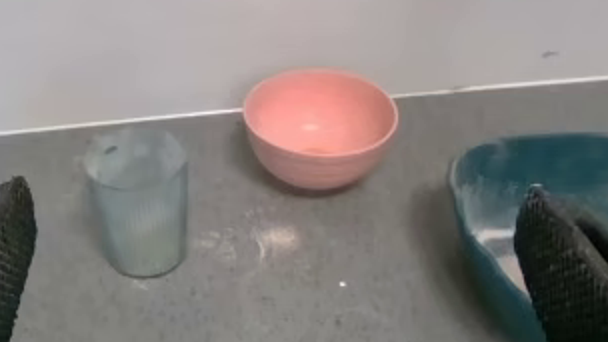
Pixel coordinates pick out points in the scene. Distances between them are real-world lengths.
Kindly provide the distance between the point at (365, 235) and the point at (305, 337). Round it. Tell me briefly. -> About 13 cm.
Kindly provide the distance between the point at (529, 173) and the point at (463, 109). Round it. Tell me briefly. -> About 19 cm.
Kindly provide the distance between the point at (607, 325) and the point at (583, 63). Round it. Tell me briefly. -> About 80 cm.
